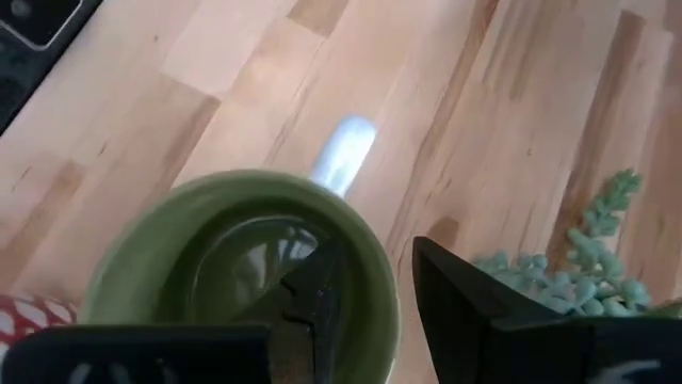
Query: Work out where to send the fingers, relative to themselves, to reach the plant @ <586, 291>. In mm, please. Answer in a sentence.
Result: Travel 91 millimeters to the right, 34 millimeters down and 26 millimeters forward.
